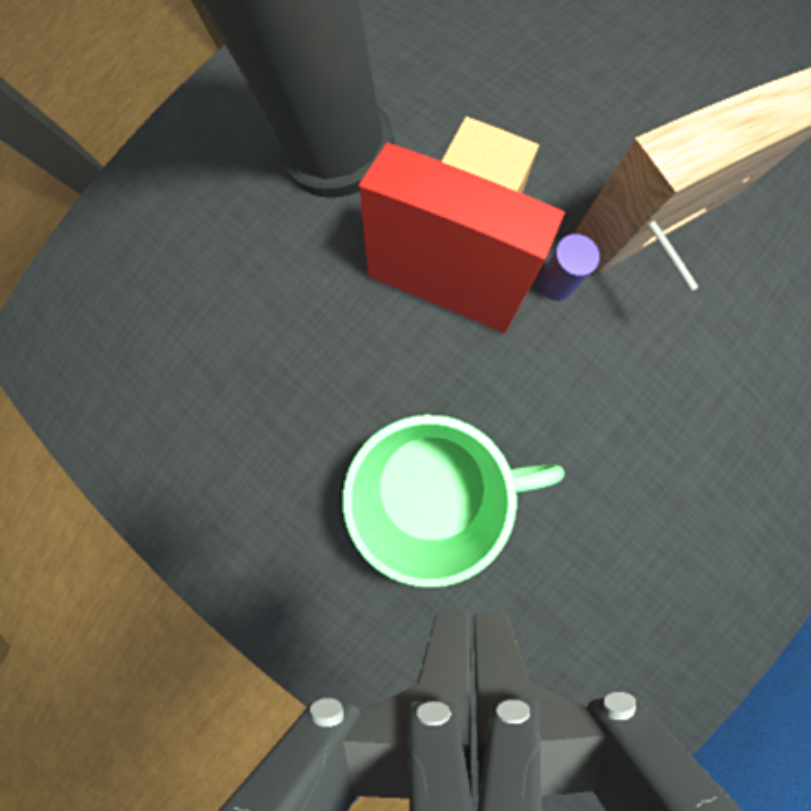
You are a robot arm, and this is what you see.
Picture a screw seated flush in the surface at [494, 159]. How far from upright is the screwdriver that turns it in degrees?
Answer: 0°
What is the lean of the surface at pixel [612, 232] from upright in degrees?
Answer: 0°
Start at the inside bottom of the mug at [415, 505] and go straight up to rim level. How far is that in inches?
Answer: 3.2 inches
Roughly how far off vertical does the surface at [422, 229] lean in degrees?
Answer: 10°
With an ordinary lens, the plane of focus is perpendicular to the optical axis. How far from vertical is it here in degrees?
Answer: 85°
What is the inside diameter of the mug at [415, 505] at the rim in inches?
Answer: 3.5 inches
